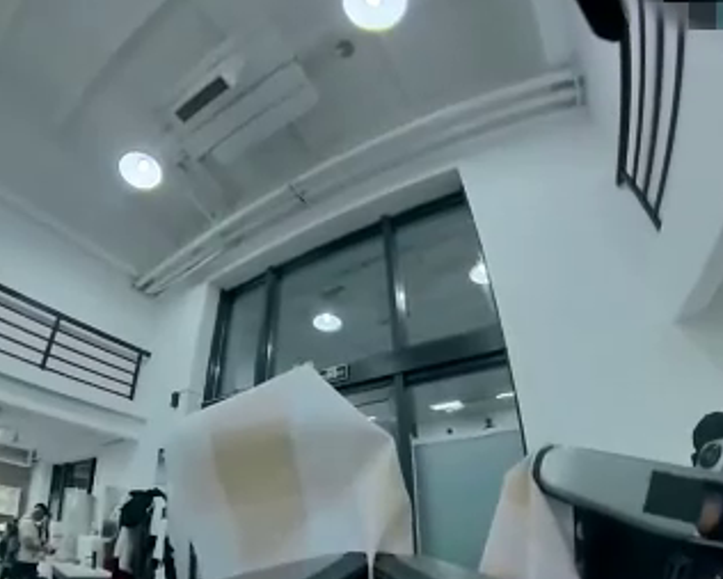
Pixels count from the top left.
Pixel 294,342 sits 4.10 m from the camera.
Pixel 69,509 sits 3.42 m from the camera.
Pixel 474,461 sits 2.42 m from the camera.
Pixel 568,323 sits 2.38 m from the camera.
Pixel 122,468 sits 3.98 m from the camera.
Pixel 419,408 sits 2.89 m from the camera.
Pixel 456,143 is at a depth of 3.96 m.
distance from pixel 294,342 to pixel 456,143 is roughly 2.99 m
